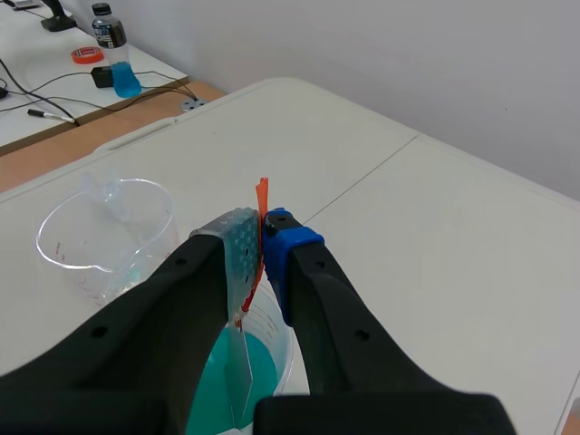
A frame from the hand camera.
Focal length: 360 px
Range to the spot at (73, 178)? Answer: 42.2 centimeters
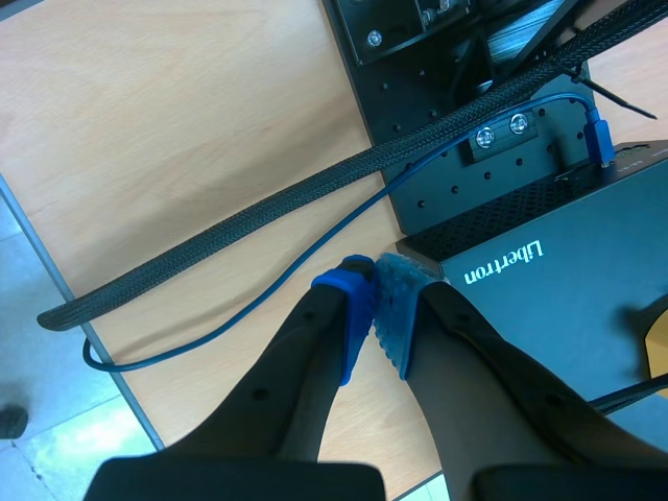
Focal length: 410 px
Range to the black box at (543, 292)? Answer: 27.5 centimeters
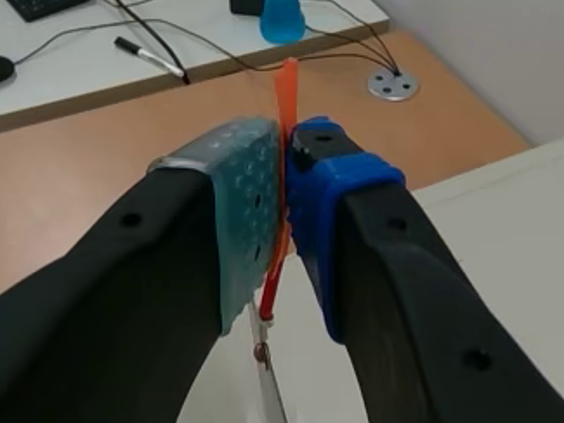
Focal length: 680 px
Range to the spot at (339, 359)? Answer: 43.2 centimeters
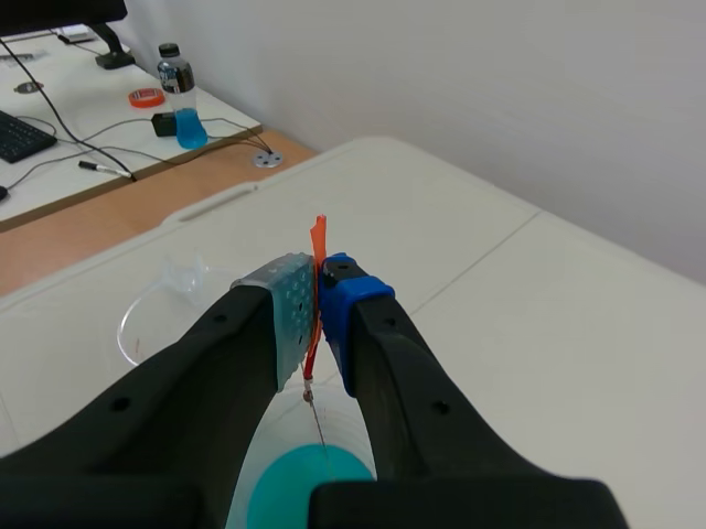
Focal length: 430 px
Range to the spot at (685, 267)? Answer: 56.3 centimeters
